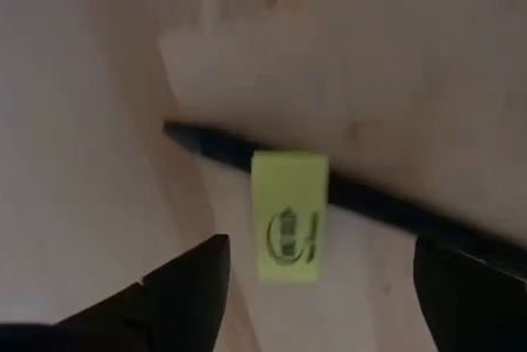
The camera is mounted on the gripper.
To push the yellow eraser located at (290, 217) toward the black pen located at (385, 207), should I put my hand on the left or right side of the yellow eraser located at (290, 217), as seen from the camera?
left
If the black pen located at (385, 207) were pushed straight toward the yellow eraser located at (290, 217), which way would it move from the camera's view, left or right?
left
